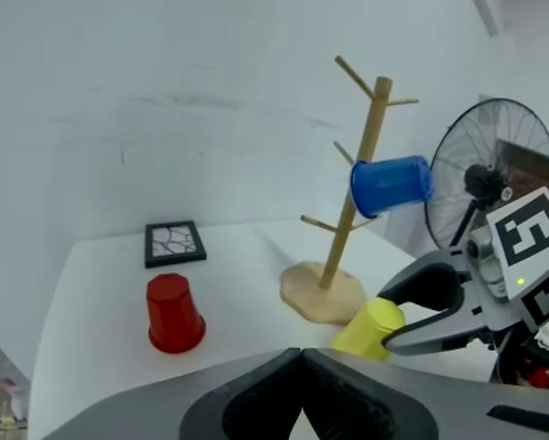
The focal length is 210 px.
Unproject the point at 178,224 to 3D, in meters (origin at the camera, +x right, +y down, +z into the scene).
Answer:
(-0.230, 0.007, 0.487)

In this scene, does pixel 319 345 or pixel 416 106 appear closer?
pixel 319 345

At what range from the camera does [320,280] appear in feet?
1.152

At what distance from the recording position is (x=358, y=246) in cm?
54.4

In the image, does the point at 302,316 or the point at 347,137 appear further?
the point at 347,137

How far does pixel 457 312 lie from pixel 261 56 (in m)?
0.568

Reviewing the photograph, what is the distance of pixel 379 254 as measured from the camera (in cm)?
51.7

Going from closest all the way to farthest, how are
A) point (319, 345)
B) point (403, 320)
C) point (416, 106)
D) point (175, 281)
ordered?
point (403, 320), point (175, 281), point (319, 345), point (416, 106)

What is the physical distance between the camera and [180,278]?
0.231m

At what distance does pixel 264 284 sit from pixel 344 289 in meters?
0.145

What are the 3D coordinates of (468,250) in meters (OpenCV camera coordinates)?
(0.187, 0.025, 0.154)

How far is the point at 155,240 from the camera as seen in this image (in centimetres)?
41.5

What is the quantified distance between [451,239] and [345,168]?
78.2cm

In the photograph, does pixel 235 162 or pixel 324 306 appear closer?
pixel 324 306

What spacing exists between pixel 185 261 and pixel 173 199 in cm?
16.8

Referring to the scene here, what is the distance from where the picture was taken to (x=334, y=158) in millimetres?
637

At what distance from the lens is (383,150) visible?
2.381 ft

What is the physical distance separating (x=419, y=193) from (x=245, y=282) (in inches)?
11.58

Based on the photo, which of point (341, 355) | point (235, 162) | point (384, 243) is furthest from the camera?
point (384, 243)

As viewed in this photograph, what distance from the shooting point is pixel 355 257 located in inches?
19.11

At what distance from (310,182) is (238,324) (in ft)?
1.553

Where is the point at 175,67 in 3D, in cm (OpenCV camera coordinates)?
(-19.9, -30.5, 36.4)

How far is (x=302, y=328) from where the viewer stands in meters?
0.276
